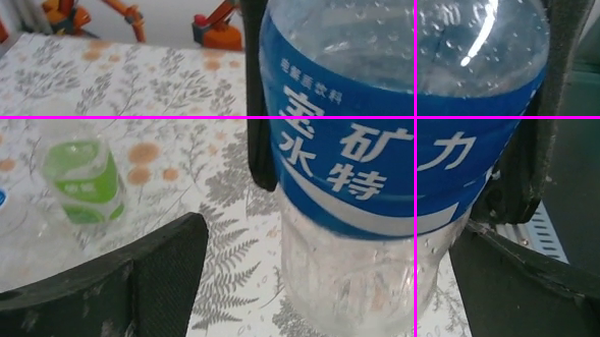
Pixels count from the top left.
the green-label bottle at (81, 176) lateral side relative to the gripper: left
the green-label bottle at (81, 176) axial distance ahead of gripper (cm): 15.9
